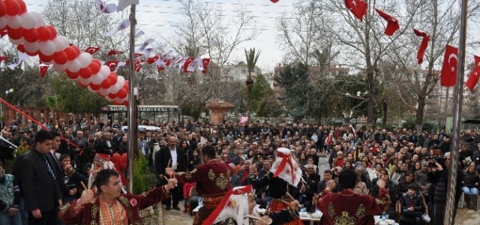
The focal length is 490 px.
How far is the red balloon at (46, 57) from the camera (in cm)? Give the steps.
Endpoints: (38, 54), (53, 59)
Real size ≈ 25.4 cm
Size in pixels = √((53 - 38)² + (59 - 54)²) = 16 px
Distance from the camera = focal length × real size / size in pixels = 490 × 25.4 / 16 = 777.9 cm
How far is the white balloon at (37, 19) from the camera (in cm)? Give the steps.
Endpoints: (32, 11), (38, 27)
Real size ≈ 25.7 cm
Size in pixels = √((38 - 32)² + (27 - 11)²) = 17 px
Distance from the camera = focal length × real size / size in pixels = 490 × 25.7 / 17 = 740.8 cm
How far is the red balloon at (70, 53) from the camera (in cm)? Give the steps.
Endpoints: (68, 46), (73, 59)
Real size ≈ 24.2 cm
Size in pixels = √((73 - 68)² + (59 - 46)²) = 14 px
Distance from the camera = focal length × real size / size in pixels = 490 × 24.2 / 14 = 847.0 cm
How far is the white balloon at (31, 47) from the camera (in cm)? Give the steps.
Endpoints: (23, 46), (39, 46)
Real size ≈ 24.2 cm
Size in pixels = 39 - 23 = 16 px
Distance from the camera = focal length × real size / size in pixels = 490 × 24.2 / 16 = 741.1 cm
